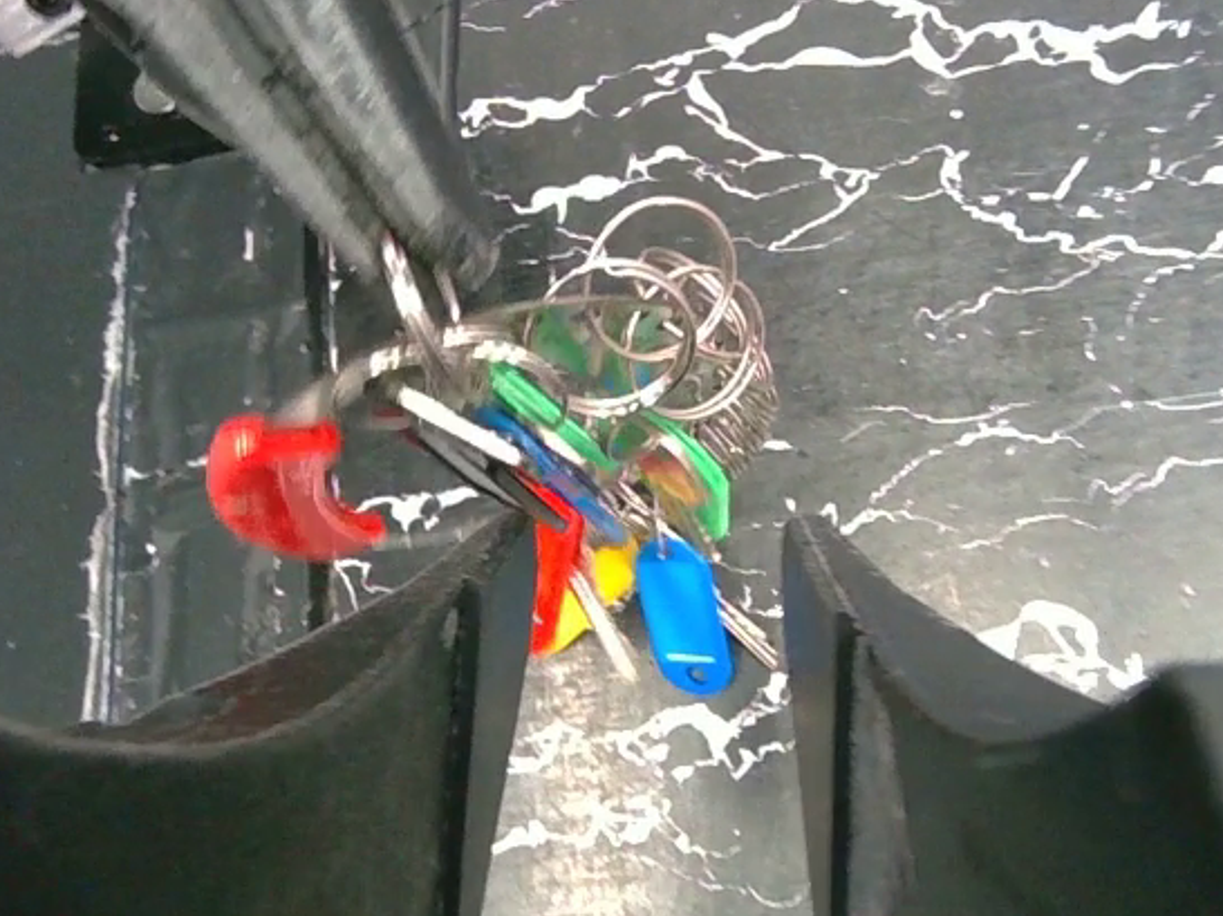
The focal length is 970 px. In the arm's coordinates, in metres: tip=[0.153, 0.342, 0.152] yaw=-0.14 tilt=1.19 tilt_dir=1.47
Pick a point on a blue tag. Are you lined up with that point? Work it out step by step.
Blue tag: at (673, 574)
Spot straight below the gripper: (713, 617)
Gap right in the image ≈ -0.011 m
Gap up in the image ≈ 0.011 m
Image right, in the arm's axes = (cos(yaw), sin(yaw)) = (cos(-0.14), sin(-0.14)) = (0.990, -0.140)
Image up, in the arm's axes = (-sin(yaw), cos(yaw)) = (0.140, 0.990)
Move = gap right * image right + gap up * image up = -0.011 * (0.990, -0.140) + 0.011 * (0.140, 0.990) = (-0.009, 0.012) m
Target = tip + move = (0.153, 0.342) + (-0.009, 0.012) = (0.144, 0.354) m
Distance to move = sqrt((-0.009)^2 + 0.012^2) = 0.015 m
Lined up (within 0.02 m)? 0.015 < 0.02, so yes
